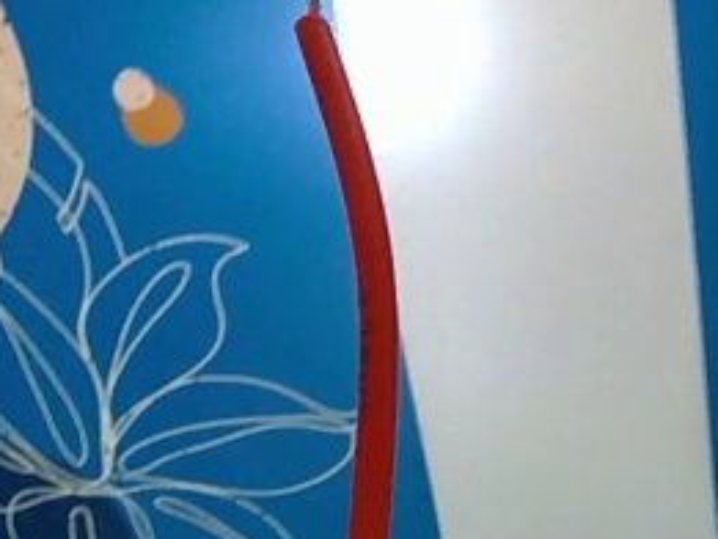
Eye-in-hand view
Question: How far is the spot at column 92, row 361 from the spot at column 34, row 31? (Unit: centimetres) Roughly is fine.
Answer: 15

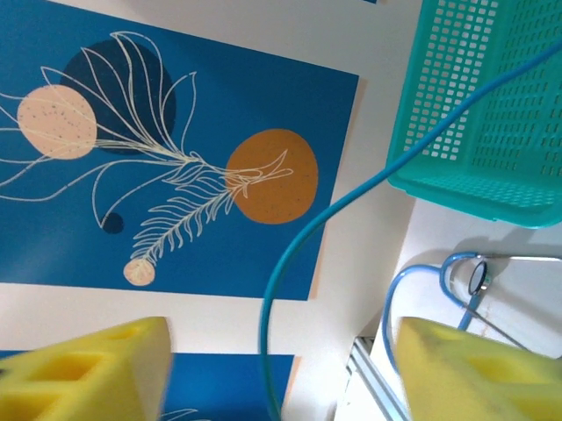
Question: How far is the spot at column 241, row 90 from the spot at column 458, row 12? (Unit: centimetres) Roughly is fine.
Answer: 31

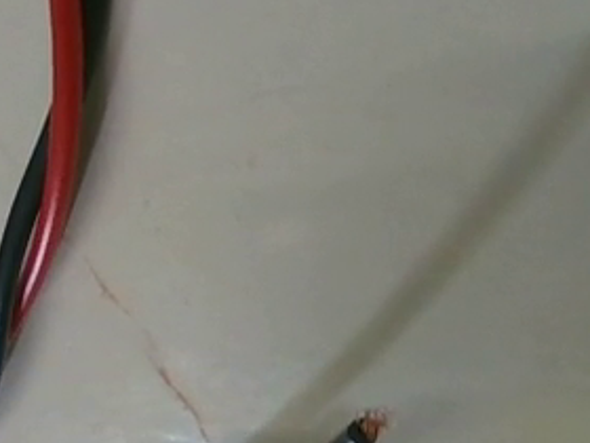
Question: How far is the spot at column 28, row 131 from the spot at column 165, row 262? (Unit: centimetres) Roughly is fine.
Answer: 2

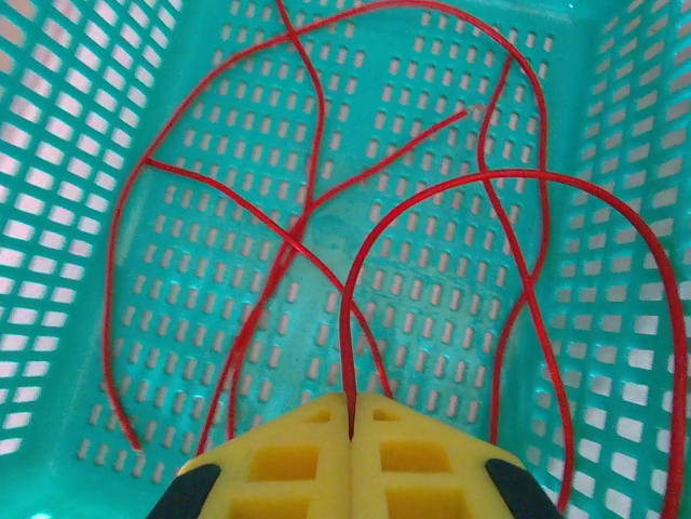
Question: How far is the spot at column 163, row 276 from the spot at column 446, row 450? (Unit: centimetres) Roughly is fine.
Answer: 17

